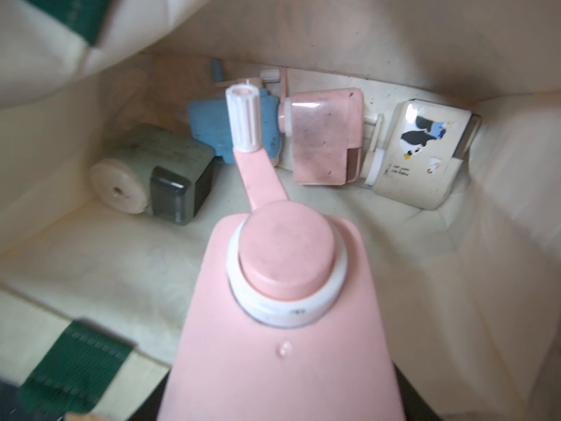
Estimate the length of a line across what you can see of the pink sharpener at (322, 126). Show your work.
Actual span ≈ 7.4 cm
Edges: (278, 125), (362, 128)
Span in pixels = √((362 − 278)² + (128 − 125)²) = 84 px
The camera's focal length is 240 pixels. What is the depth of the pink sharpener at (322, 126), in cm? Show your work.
Depth = focal length × actual span / span in pixels = 240 × 7.4 / 84 = 21.1 cm
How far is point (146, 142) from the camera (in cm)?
19.8
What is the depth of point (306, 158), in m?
0.210
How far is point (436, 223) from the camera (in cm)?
21.2
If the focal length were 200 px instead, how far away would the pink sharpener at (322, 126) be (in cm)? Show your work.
Depth = focal length × actual span / span in pixels = 200 × 7.4 / 84 = 17.6 cm
